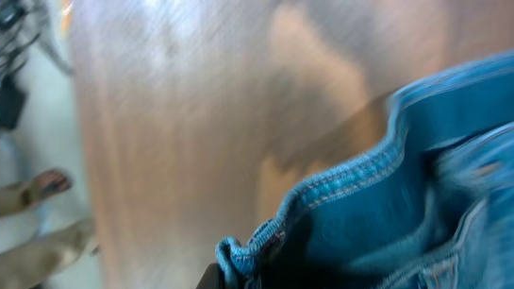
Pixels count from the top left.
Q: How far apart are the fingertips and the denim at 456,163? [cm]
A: 15.2 cm
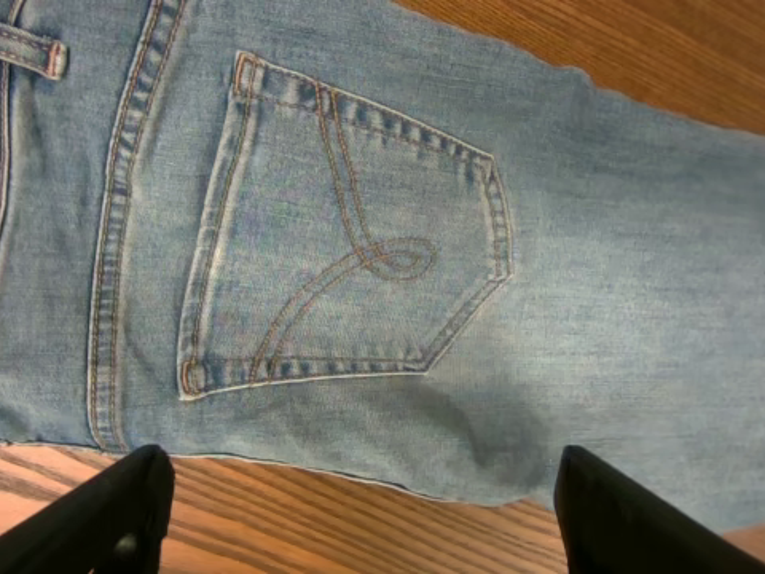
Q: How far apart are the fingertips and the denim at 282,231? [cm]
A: 16.4 cm
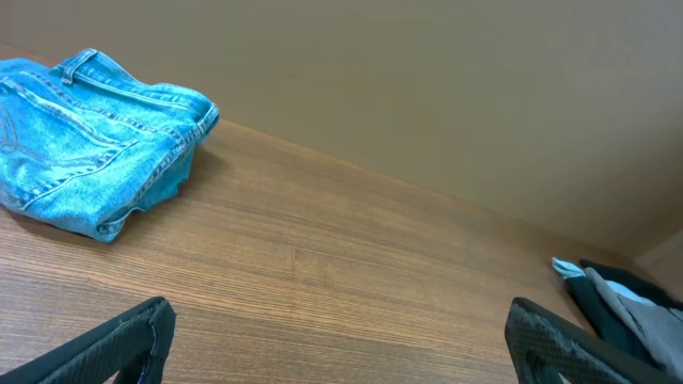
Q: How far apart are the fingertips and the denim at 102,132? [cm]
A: 35.1 cm
